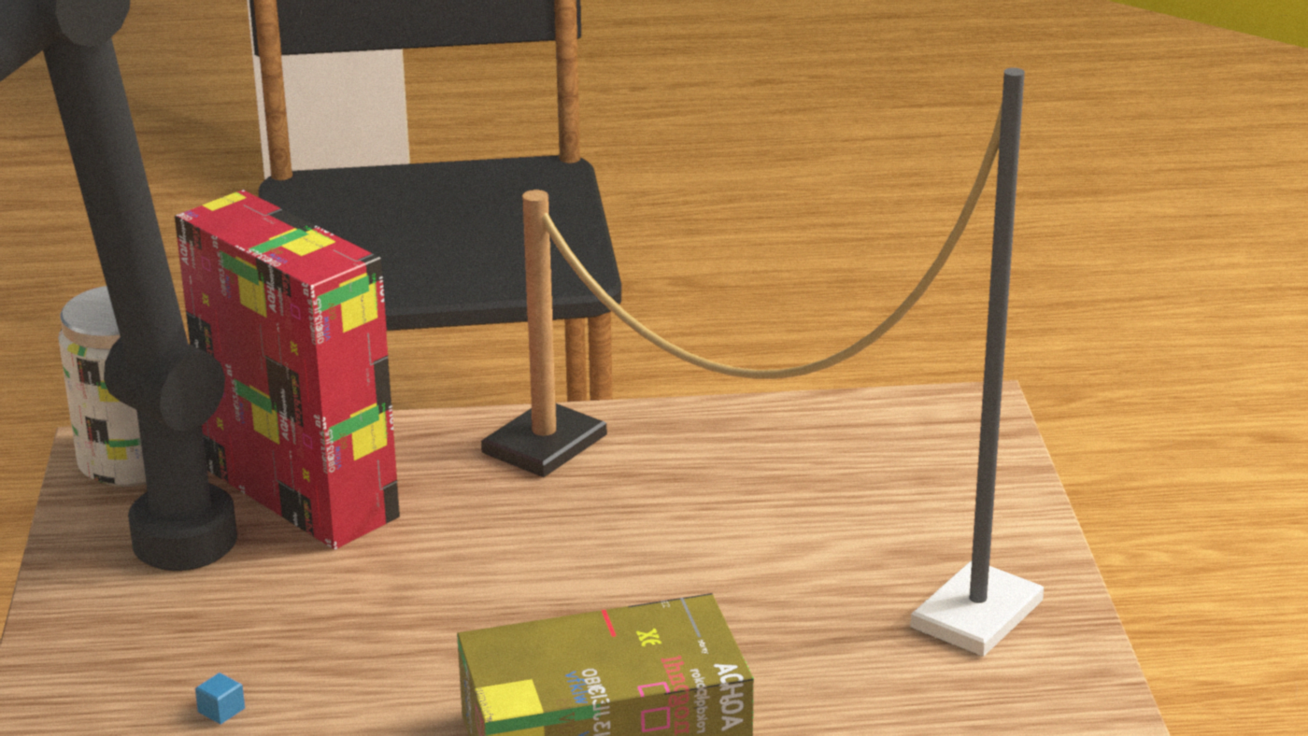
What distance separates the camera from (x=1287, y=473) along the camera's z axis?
11.001 feet

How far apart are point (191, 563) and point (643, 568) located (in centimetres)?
32.9

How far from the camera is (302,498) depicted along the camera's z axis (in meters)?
1.781

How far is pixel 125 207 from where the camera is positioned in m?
1.609

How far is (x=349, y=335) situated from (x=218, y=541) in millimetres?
186

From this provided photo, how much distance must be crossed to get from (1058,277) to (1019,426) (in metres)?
1.997

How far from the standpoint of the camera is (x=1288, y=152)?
14.075ft

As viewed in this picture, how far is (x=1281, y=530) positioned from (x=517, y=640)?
1.912 m

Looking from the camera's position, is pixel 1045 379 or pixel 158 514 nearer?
pixel 158 514

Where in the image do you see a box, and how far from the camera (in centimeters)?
[609, 674], 152.6 centimeters

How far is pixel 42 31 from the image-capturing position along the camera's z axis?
1515 millimetres

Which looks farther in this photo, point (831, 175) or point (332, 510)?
point (831, 175)

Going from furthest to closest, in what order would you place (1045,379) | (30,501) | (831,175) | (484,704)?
(831,175) > (1045,379) > (30,501) > (484,704)

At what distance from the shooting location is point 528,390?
3.574 meters

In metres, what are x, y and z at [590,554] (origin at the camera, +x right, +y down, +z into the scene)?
(-0.047, 0.137, 1.767)

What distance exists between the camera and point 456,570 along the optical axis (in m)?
1.751

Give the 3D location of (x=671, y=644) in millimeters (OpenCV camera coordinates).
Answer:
(11, 179, 1554)

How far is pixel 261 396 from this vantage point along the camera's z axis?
5.810 ft
